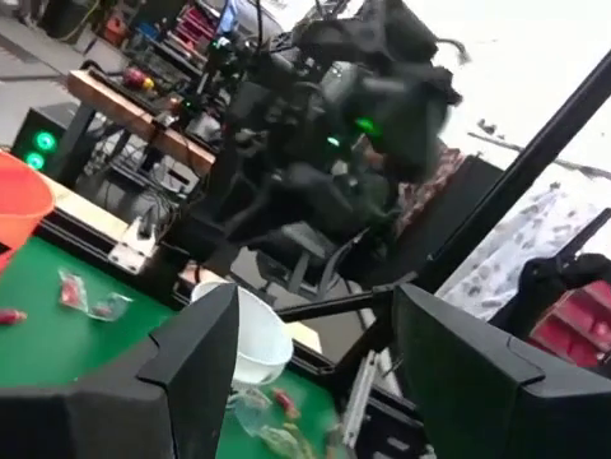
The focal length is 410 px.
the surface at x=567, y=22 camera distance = 148.6 inches
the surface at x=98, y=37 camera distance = 203.3 inches
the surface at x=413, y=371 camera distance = 3.7 inches
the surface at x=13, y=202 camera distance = 19.3 inches
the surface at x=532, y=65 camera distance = 157.3 inches
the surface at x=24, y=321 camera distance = 17.4 inches
